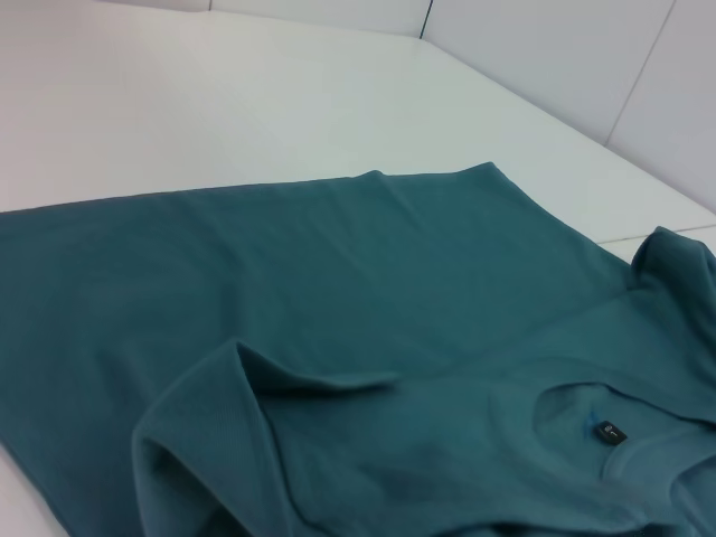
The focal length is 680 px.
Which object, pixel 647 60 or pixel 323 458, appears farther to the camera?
pixel 647 60

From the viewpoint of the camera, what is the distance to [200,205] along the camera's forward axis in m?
0.483

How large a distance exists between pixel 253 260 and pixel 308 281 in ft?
0.125

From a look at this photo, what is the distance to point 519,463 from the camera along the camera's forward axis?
0.349 m

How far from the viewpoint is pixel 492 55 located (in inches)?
41.18

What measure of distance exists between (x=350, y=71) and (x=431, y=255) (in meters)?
0.440

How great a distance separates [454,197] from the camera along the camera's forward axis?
24.50 inches

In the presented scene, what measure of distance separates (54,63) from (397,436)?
0.494m

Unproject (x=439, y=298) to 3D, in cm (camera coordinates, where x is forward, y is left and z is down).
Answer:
(46.9, -6.1, 1.7)

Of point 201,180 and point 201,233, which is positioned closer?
point 201,233

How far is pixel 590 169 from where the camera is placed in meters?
0.817

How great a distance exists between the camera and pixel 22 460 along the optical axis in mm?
278

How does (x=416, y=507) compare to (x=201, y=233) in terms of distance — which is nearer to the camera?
(x=416, y=507)

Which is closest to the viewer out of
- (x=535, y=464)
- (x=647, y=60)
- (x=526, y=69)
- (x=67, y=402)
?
(x=67, y=402)

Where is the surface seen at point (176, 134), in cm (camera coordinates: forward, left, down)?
(57.4, 14.7, -11.6)

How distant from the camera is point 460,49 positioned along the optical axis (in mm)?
1092

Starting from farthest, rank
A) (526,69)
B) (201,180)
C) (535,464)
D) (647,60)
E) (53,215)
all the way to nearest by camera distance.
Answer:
(526,69), (647,60), (201,180), (53,215), (535,464)

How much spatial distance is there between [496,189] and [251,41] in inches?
15.43

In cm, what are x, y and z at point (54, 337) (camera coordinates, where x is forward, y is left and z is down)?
(33.3, 14.4, 3.1)

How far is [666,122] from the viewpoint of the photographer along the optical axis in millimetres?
858

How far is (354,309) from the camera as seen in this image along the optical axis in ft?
1.403

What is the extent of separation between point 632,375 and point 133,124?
0.427 metres

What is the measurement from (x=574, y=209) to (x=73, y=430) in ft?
1.776
